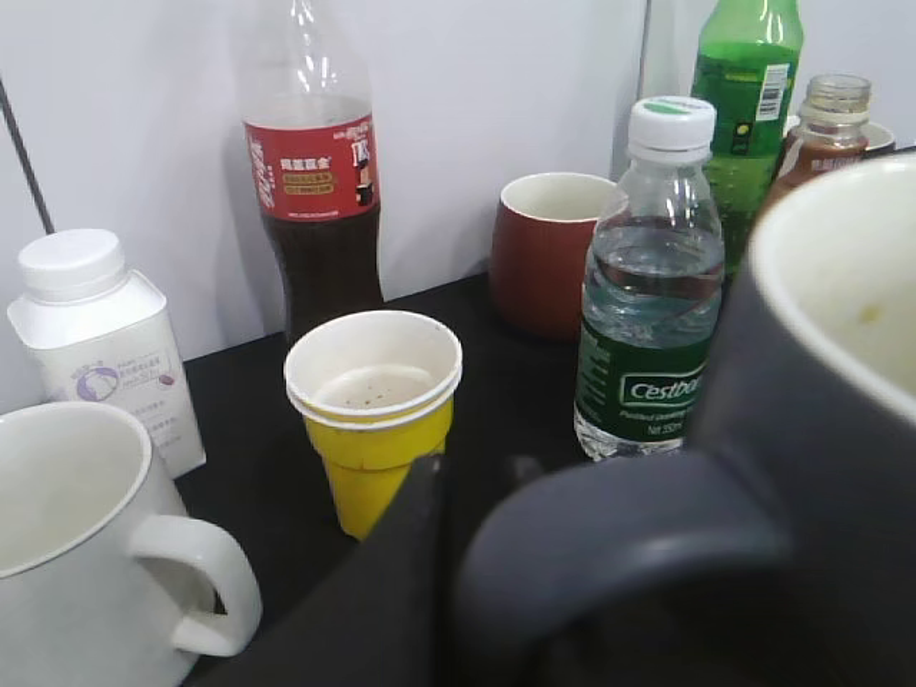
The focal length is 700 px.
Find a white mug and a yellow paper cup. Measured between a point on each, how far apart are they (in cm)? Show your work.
White mug: at (86, 560), depth: about 20.3 cm
Yellow paper cup: at (375, 415), depth: about 24.8 cm
Difference across the image: about 8.5 cm
Depth difference = 24.8 - 20.3 = 4.5 cm
Straight-line distance = sqrt(difference across the image^2 + depth difference^2) = sqrt(8.5^2 + 4.5^2) = 9.6 cm
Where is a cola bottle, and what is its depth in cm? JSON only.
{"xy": [312, 188], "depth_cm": 31.3}
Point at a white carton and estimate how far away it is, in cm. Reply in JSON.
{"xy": [100, 345], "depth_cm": 28.4}
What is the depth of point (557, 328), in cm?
40.4
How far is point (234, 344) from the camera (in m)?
0.42
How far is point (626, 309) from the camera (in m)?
0.28
